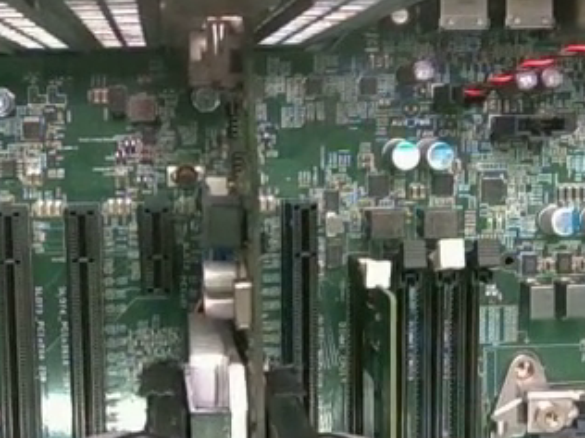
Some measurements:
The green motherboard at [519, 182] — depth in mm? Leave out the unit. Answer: 224
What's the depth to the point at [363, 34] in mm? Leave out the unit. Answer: 210
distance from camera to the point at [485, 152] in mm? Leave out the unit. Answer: 221
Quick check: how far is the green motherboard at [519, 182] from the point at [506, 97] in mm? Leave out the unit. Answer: 25
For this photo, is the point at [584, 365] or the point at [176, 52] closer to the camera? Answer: point at [176, 52]
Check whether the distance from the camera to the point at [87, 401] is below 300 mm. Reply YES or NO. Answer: YES
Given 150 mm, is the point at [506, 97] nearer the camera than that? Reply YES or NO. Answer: NO
